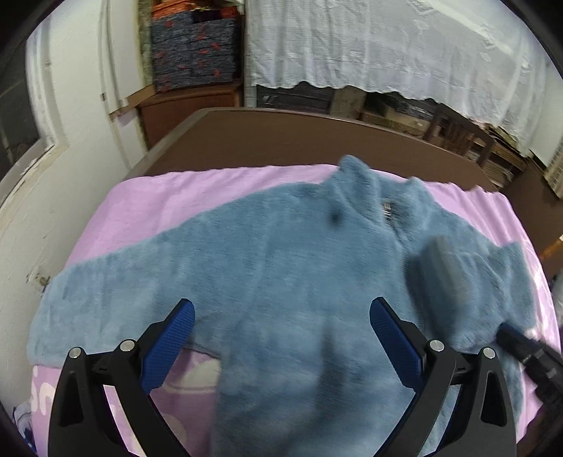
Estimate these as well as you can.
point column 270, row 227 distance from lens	195 millimeters
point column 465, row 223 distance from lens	226 millimeters
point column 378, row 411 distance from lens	105 millimeters
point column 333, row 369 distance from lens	128 millimeters
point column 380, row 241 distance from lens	201 millimeters
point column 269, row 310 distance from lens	151 millimeters
